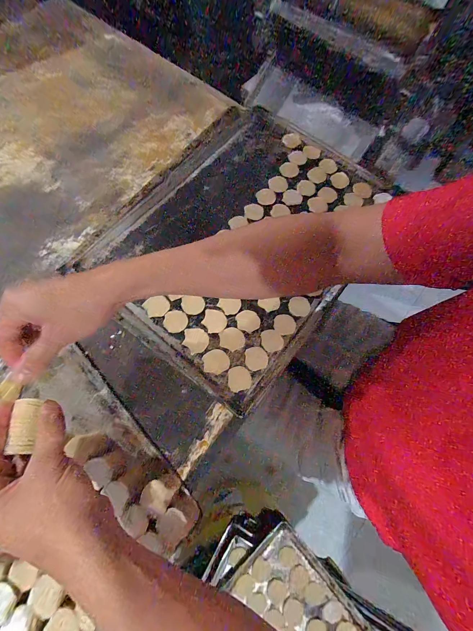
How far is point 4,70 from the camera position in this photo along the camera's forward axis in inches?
22.16

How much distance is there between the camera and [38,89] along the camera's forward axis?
1.921ft

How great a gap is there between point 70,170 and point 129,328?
33.8 centimetres

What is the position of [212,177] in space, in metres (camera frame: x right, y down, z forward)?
(-0.043, -0.247, 0.467)

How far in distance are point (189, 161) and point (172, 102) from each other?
0.200 metres

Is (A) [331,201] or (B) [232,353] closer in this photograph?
(B) [232,353]

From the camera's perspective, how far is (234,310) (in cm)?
37.6

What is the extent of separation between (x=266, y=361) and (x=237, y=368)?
0.041 metres

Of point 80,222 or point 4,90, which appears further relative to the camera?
point 4,90

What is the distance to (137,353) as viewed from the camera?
1.218 ft

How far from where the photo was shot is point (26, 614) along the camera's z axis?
26.1 cm

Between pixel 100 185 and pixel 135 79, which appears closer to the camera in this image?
pixel 100 185

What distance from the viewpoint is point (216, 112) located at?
57.2 cm

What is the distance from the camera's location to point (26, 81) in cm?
57.6

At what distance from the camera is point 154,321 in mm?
371

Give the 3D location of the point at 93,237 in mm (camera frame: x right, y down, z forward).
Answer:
(-228, -124, 418)

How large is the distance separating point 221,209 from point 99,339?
28.0cm

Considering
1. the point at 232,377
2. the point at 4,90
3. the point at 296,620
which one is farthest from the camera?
the point at 4,90

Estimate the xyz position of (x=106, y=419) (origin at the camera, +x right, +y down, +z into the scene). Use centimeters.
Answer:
(-17.7, 14.0, 35.5)

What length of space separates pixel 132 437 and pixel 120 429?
0.064 feet

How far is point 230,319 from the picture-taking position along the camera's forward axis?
373mm

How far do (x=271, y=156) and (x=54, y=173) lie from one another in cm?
39.6

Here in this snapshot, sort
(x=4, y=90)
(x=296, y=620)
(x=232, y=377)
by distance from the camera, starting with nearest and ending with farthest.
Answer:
1. (x=232, y=377)
2. (x=296, y=620)
3. (x=4, y=90)
